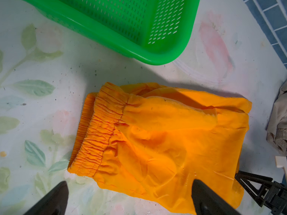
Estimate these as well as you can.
remaining stroke from the jaw tips to the cloth at pixel [168, 142]:
15.0 cm
hand-frame displacement to the green perforated basket at pixel [159, 59]:
Right 4.4 cm / up 7.0 cm / forward 12.7 cm
gripper lateral delta to the cloth at pixel [168, 142]:
Right 8.5 cm
